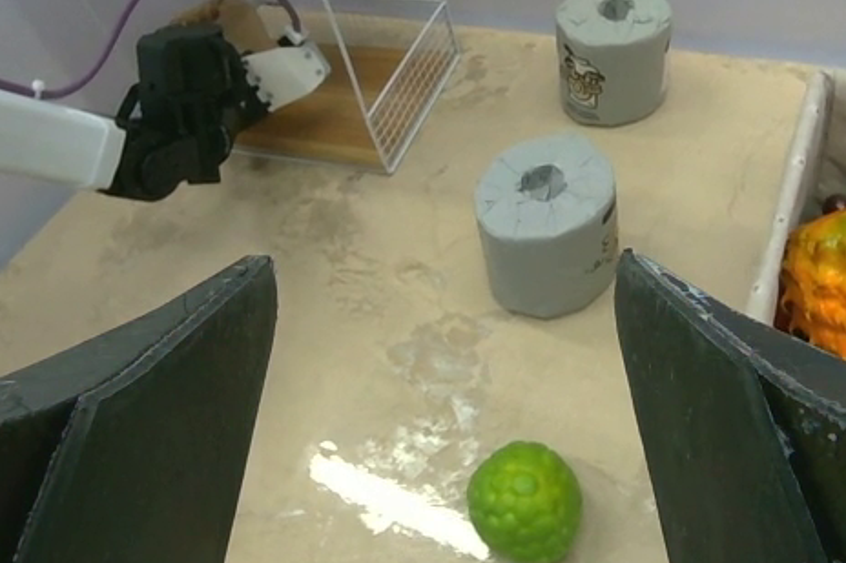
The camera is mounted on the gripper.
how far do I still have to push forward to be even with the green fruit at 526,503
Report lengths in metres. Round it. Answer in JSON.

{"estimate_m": 0.05}

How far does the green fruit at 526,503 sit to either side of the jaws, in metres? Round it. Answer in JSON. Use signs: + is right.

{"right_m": 0.05}

